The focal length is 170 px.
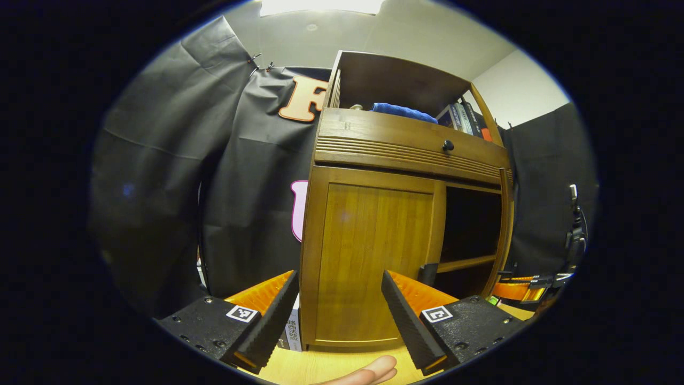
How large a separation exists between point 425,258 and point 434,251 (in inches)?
0.95

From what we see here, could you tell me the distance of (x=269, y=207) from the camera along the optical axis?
1.914 feet

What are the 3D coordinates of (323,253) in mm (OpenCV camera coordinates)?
(-31, 112, 276)

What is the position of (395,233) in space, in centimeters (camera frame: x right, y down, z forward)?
(9.6, 7.7, 28.4)

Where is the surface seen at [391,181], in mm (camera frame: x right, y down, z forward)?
(89, -29, 291)

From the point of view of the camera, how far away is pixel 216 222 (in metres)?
0.453

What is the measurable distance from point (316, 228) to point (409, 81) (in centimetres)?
71.7

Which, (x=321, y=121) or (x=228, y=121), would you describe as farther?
(x=228, y=121)

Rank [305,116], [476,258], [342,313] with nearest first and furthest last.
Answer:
[342,313] → [476,258] → [305,116]

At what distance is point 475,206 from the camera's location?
46.6 centimetres

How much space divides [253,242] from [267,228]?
0.083 meters

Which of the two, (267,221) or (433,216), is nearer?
(433,216)

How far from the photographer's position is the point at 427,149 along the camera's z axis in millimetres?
307

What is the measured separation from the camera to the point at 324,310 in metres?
0.263

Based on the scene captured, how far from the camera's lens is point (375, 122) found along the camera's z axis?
0.317 m

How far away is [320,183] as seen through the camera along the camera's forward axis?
0.287 metres

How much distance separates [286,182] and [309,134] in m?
0.248

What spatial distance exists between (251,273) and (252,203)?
311 millimetres

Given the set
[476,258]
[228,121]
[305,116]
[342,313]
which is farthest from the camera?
[305,116]

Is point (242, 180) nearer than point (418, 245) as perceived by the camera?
No

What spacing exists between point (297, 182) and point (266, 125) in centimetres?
29.0

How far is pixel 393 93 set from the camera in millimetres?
608

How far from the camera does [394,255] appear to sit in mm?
280
